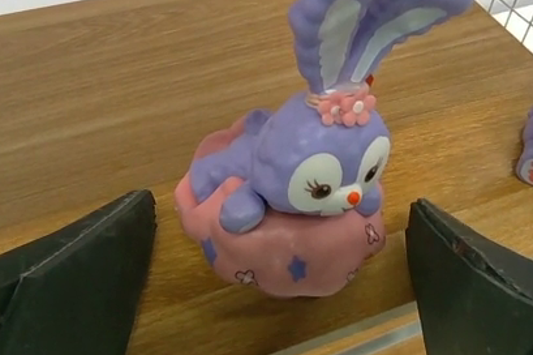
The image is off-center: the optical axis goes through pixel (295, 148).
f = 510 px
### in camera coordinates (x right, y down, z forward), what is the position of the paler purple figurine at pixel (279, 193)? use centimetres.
-0.4, 1.0, 11.4

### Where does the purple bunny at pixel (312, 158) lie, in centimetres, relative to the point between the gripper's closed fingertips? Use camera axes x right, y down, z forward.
0.8, -1.5, -3.9

